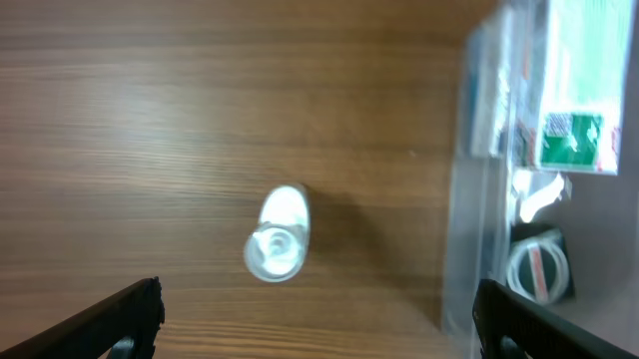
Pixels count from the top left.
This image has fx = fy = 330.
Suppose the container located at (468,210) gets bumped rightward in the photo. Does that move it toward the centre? no
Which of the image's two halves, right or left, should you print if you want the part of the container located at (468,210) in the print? right
